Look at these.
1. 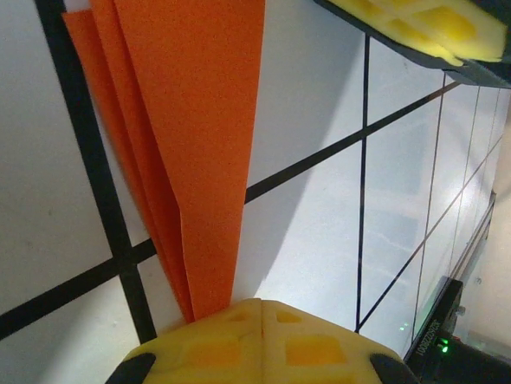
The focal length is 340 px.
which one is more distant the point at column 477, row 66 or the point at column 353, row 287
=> the point at column 353, row 287
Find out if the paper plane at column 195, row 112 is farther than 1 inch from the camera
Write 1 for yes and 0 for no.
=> 1
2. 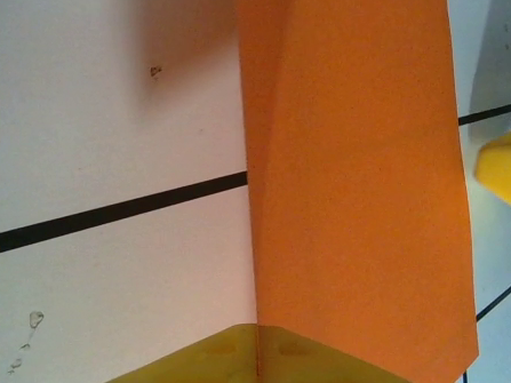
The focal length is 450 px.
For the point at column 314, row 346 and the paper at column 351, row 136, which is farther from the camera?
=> the paper at column 351, row 136
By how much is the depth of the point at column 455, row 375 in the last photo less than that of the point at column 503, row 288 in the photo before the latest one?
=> 13.1 inches
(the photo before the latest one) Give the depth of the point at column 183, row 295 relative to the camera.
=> 3.0 inches
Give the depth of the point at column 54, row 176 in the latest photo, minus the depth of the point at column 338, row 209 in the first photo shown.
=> -1.3 inches
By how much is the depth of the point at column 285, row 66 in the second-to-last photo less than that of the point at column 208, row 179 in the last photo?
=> 1.3 inches
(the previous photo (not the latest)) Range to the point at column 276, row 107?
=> 3.5 inches
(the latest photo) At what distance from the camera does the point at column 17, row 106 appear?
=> 3.5 inches
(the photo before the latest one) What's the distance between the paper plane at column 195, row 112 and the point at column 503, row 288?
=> 25.8 inches
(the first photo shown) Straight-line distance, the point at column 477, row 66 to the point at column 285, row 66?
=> 1.7 inches
